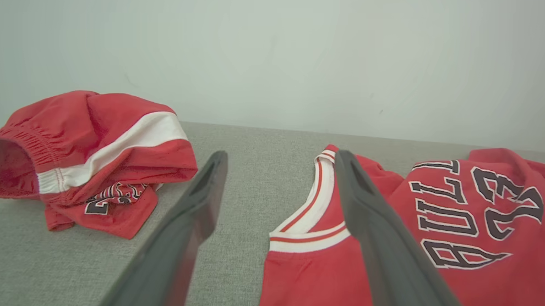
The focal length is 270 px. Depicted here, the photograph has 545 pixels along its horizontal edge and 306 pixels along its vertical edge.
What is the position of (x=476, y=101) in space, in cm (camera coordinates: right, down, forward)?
(49.1, -12.3, 61.5)

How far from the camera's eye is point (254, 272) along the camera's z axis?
8.52 inches

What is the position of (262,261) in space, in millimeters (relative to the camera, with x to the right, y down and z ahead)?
(-8, 93, 225)

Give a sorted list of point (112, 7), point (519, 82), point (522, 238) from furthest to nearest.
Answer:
point (519, 82) → point (112, 7) → point (522, 238)

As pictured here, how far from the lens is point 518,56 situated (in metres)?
0.57

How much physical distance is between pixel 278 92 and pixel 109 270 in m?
0.49

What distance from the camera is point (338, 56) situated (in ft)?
1.89

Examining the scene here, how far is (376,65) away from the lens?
0.58 m

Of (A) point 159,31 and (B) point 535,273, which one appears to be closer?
(B) point 535,273

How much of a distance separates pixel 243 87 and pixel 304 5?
0.21 metres

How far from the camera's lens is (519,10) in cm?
52.4

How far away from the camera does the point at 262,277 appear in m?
0.21

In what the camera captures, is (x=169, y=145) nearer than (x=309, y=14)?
Yes

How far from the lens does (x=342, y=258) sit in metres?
0.22

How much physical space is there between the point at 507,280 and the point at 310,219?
16.1 cm

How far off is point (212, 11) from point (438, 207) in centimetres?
53.0

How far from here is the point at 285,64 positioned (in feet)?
1.92

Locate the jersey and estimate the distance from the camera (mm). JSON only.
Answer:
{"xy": [475, 227], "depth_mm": 240}
